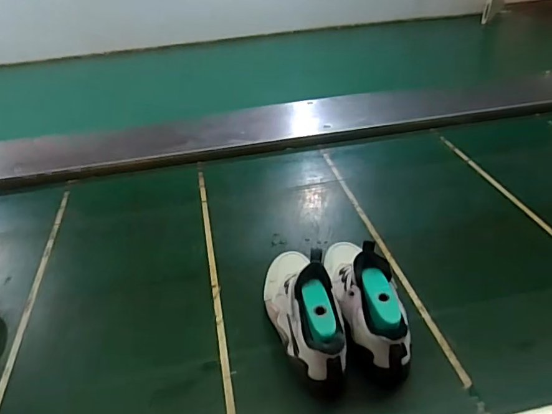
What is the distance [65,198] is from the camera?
103.9 cm

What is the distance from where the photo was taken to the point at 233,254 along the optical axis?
85.4 cm

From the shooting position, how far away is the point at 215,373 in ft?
2.114

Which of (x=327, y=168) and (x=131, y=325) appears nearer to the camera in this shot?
(x=131, y=325)

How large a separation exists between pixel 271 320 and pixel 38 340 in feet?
1.197

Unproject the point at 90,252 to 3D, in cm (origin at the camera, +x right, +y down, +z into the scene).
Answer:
(-35.5, 8.6, 87.9)

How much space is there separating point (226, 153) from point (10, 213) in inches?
19.65

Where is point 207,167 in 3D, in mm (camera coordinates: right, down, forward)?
(-163, -95, 1101)

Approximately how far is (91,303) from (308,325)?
403 millimetres

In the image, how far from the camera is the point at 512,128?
1.155 m

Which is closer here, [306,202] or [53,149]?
[306,202]

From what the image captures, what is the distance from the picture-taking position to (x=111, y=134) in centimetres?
133.7

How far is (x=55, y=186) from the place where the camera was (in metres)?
1.076

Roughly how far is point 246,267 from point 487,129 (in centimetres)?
77.4

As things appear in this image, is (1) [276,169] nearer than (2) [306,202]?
No

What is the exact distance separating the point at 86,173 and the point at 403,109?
842mm

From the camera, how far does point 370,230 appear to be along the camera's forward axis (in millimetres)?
869

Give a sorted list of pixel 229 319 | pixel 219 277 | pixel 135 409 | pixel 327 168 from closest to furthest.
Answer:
1. pixel 135 409
2. pixel 229 319
3. pixel 219 277
4. pixel 327 168

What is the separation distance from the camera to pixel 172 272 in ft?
2.687

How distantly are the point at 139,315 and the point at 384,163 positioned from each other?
2.114 feet

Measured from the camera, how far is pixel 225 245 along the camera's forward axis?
2.861 feet

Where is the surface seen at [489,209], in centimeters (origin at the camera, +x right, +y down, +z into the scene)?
(40.0, 0.5, 86.2)

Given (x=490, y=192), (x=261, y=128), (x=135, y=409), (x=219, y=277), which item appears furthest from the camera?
(x=261, y=128)
